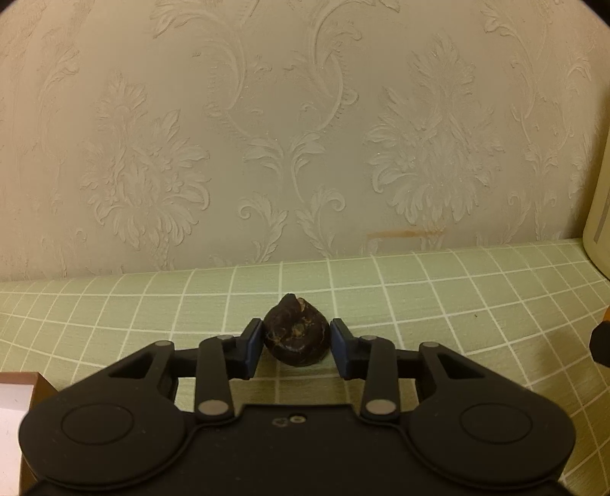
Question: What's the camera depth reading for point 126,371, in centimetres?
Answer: 7.4 cm.

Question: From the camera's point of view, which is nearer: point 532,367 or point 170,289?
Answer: Point 532,367.

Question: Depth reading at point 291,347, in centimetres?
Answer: 13.9 cm.

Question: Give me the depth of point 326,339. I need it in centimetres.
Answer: 14.4 cm.

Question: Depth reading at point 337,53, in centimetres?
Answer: 16.5 cm.

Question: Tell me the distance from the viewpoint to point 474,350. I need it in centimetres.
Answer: 14.7 cm.

